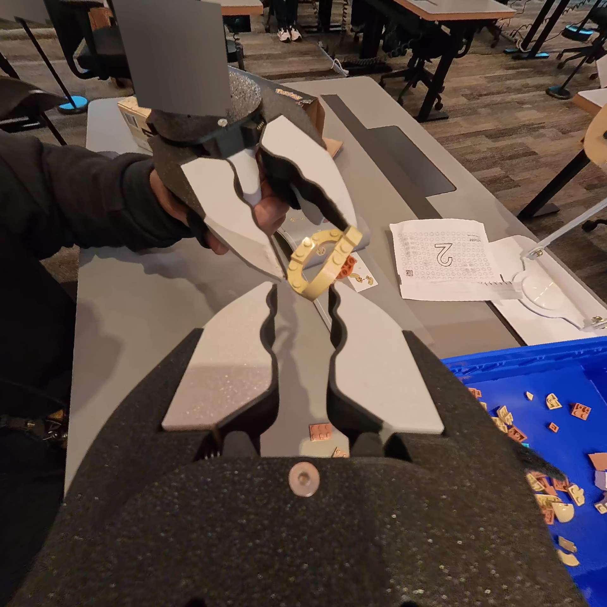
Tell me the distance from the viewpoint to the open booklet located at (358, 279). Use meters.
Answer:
It's about 0.395 meters away.
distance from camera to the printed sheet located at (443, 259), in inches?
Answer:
Looks like 16.4 inches.
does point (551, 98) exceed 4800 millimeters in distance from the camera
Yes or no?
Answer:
No
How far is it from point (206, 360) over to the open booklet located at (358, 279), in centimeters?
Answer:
It comes to 34.0 centimeters.
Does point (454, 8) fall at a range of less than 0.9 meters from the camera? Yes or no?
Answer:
No
